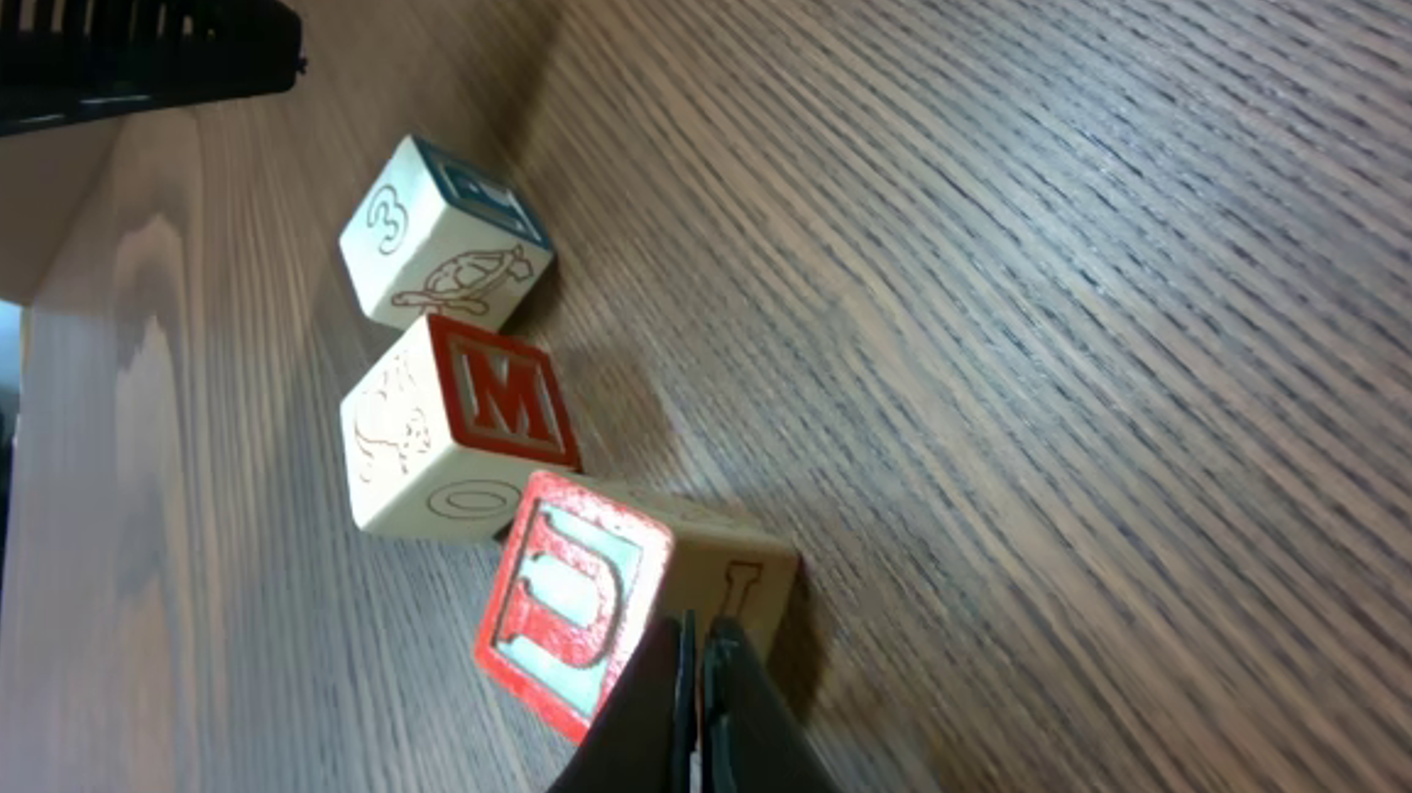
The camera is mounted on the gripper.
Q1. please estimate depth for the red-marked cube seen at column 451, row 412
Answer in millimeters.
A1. 134 mm

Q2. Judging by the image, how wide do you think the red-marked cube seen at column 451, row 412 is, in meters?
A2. 0.042 m

